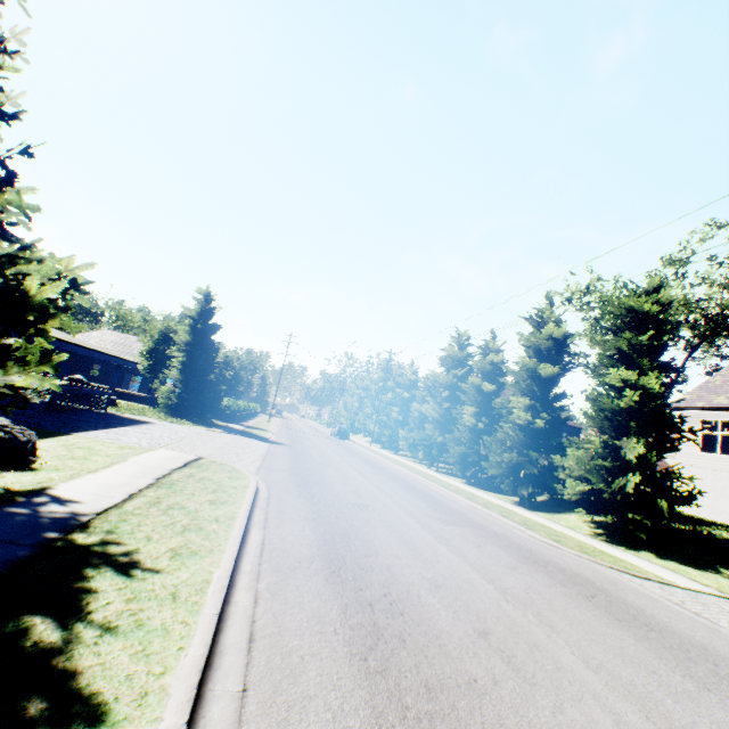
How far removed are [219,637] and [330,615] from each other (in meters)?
1.34

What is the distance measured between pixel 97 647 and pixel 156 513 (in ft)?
11.4

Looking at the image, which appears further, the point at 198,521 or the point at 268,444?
the point at 268,444

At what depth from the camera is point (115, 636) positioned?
10.0ft

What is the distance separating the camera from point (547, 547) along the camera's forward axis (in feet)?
34.5

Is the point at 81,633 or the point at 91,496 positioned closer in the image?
the point at 81,633

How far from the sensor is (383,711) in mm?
3033

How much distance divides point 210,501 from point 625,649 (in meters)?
7.25

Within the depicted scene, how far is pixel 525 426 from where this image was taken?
1942cm

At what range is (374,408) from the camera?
51.8 metres

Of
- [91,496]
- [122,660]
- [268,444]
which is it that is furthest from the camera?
[268,444]

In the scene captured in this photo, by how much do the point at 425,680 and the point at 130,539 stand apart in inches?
159

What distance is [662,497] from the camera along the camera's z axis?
44.6 ft

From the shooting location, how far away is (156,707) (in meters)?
2.47

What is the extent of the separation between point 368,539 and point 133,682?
5398mm

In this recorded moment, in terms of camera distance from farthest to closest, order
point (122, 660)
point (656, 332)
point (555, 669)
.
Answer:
point (656, 332), point (555, 669), point (122, 660)

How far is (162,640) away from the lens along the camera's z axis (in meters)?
3.12

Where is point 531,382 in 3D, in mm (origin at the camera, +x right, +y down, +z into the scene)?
(8999, 952, 19656)

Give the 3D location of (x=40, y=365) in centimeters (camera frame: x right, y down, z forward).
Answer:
(-564, 1, 634)

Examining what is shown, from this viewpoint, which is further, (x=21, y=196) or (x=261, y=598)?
(x=21, y=196)

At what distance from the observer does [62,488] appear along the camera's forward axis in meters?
6.29

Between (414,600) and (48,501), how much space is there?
18.7 feet

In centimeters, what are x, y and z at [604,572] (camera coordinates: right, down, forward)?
(597, 517, 907)
